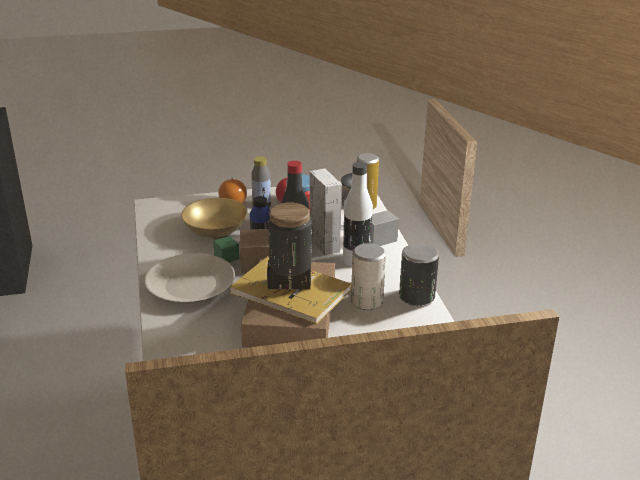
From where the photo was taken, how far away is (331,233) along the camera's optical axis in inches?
72.00

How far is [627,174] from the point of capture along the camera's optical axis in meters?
4.014

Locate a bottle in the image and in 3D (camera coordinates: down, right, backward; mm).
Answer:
[261,180], at (-143, -140, -1996)

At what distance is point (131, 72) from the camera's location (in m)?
5.233

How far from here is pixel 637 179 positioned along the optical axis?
3.968 m

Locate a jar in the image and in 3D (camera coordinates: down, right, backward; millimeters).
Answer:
[289, 239], at (-1, -56, -1524)

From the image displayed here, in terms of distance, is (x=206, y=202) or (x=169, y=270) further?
(x=206, y=202)

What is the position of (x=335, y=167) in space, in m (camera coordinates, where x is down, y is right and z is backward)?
(-0.353, 0.076, -4.057)

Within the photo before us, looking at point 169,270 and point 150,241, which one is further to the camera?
point 150,241

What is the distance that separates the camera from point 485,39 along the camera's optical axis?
14.752ft

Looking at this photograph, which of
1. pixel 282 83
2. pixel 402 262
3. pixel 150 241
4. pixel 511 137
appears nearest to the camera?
pixel 402 262

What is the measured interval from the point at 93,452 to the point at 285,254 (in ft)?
3.909

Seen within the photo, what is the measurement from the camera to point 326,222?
1.809 meters

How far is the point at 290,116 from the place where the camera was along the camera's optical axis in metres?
4.621

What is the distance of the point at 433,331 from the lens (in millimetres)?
1189

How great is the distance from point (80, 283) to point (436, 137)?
60.04 inches

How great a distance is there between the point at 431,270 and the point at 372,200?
1.366ft

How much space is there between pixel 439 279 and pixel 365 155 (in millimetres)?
1305

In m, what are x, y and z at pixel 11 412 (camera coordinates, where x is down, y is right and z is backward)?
(0.526, -0.941, -2.538)
